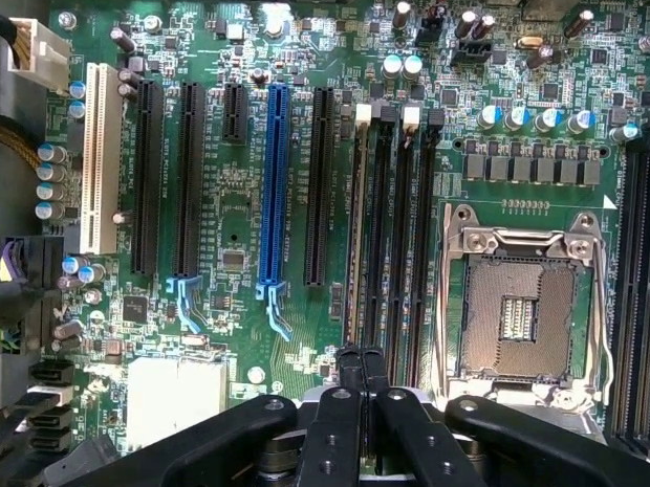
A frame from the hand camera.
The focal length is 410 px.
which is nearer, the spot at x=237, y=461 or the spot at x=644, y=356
the spot at x=237, y=461
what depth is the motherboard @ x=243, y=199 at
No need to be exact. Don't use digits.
twenty centimetres
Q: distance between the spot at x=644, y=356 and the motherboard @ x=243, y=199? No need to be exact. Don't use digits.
twenty centimetres
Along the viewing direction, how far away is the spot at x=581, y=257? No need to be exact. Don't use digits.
nineteen centimetres
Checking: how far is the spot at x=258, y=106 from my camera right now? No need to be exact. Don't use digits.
twenty centimetres
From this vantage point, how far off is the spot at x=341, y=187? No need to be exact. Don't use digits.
nineteen centimetres
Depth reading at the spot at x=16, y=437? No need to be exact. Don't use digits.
nineteen centimetres
